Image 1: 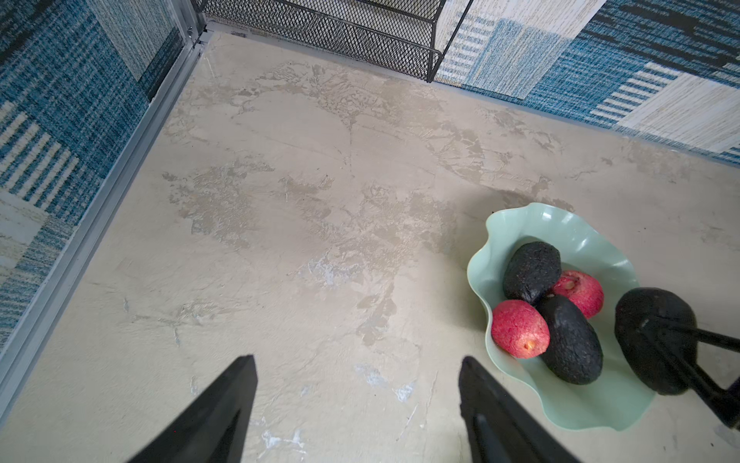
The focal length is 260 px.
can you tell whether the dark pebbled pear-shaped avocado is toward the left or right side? Right
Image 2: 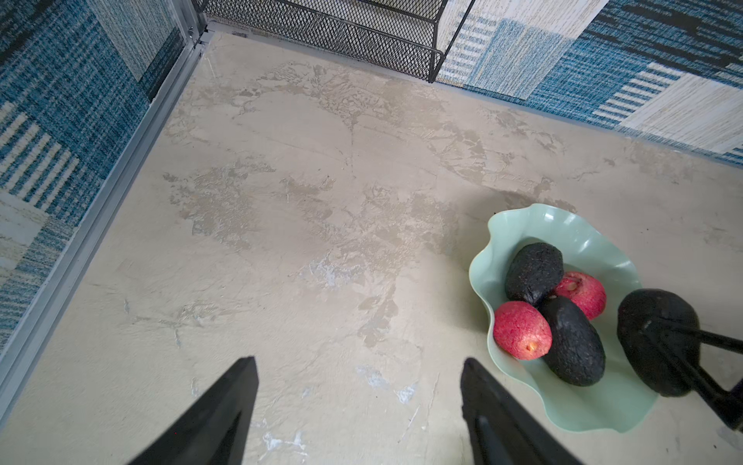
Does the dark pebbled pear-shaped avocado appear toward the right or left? Right
